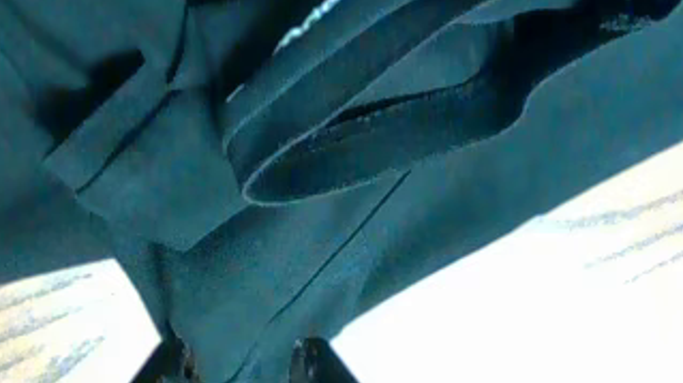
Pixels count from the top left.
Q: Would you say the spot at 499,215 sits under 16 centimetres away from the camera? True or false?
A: false
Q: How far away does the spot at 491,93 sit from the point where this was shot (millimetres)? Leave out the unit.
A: 227
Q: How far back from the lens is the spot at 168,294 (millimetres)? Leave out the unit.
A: 207
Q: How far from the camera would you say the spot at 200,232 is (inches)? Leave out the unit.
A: 8.0
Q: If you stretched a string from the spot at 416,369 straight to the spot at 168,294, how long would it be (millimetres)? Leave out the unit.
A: 109
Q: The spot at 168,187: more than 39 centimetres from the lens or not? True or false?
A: false
